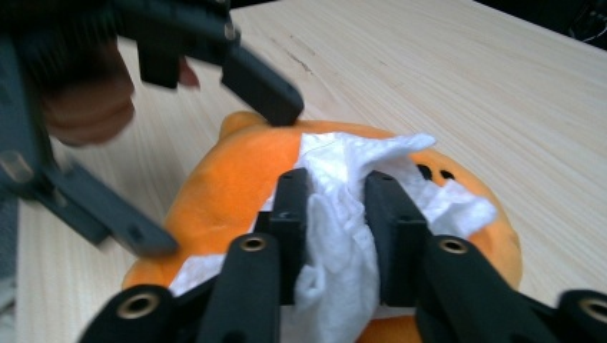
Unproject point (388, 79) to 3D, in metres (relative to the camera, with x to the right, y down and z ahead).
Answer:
(0.088, -0.095, 0.321)

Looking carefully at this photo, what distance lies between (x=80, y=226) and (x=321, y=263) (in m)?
0.07

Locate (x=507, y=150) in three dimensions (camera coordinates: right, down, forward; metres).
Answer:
(0.165, -0.017, 0.250)

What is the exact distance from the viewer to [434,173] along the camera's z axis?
0.11 meters

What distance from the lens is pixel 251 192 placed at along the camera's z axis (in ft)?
0.37

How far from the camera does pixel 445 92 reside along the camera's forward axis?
0.31m

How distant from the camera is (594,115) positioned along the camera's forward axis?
284 millimetres

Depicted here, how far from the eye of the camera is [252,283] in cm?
5.4

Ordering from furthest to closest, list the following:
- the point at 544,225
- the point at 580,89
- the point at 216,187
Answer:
1. the point at 580,89
2. the point at 544,225
3. the point at 216,187

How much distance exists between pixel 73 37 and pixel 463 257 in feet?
0.51

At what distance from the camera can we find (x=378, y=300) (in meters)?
0.08

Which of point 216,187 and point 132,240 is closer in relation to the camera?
point 132,240

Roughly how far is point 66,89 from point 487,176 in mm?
259

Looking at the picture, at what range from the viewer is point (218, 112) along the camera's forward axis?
0.926 ft

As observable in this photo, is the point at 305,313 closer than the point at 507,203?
Yes

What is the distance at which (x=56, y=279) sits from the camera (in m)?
0.17
